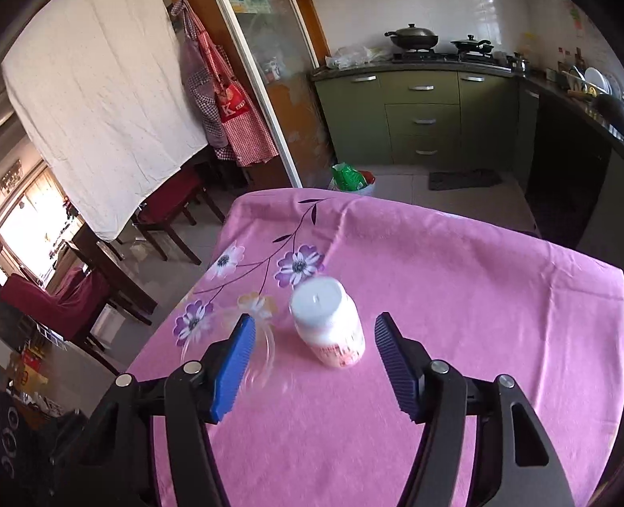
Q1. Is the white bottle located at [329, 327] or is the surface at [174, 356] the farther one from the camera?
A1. the surface at [174, 356]

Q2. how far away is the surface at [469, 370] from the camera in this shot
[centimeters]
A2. 16.1 cm

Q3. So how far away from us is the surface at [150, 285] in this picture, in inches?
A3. 64.7 in

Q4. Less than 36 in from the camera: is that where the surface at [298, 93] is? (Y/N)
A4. N

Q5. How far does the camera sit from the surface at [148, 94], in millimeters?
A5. 680 mm

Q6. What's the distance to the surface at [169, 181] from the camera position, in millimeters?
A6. 1347 mm

